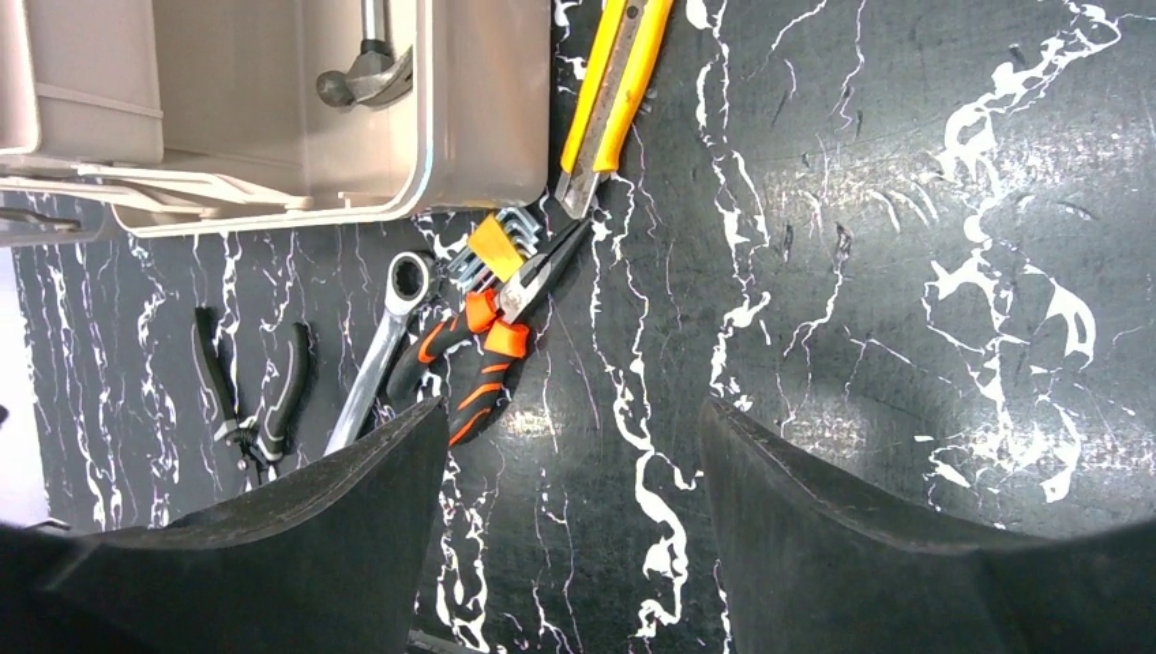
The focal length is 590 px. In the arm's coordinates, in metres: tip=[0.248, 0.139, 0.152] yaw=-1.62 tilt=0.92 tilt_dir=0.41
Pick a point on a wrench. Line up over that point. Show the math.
Wrench: pixel (411, 262)
Going straight down, the gripper lands at: (713, 350)
Gap right in the image ≈ -0.180 m
Gap up in the image ≈ 0.045 m
Image right, in the arm's axes = (cos(yaw), sin(yaw)) = (cos(-1.62), sin(-1.62)) = (-0.049, -0.999)
Image up, in the arm's axes = (-sin(yaw), cos(yaw)) = (0.999, -0.049)
Move = gap right × image right + gap up × image up = -0.180 × (-0.049, -0.999) + 0.045 × (0.999, -0.049) = (0.054, 0.178) m
New position = tip + move = (0.248, 0.139) + (0.054, 0.178) = (0.302, 0.317) m
Length of the move = √(0.054² + 0.178²) = 0.186 m
Lined up to begin with (within 0.02 m)? 0.186 ≥ 0.02, so no
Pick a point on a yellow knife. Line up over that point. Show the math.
Yellow knife: pixel (615, 87)
Going straight down, the gripper lands at: (713, 350)
Gap right in the image ≈ -0.042 m
Gap up in the image ≈ 0.120 m
Image right, in the arm's axes = (cos(yaw), sin(yaw)) = (cos(-1.62), sin(-1.62)) = (-0.049, -0.999)
Image up, in the arm's axes = (-sin(yaw), cos(yaw)) = (0.999, -0.049)
Move = gap right × image right + gap up × image up = -0.042 × (-0.049, -0.999) + 0.120 × (0.999, -0.049) = (0.122, 0.036) m
New position = tip + move = (0.248, 0.139) + (0.122, 0.036) = (0.370, 0.175) m
Length of the move = √(0.122² + 0.036²) = 0.127 m
Lined up to begin with (within 0.02 m)? 0.127 ≥ 0.02, so no
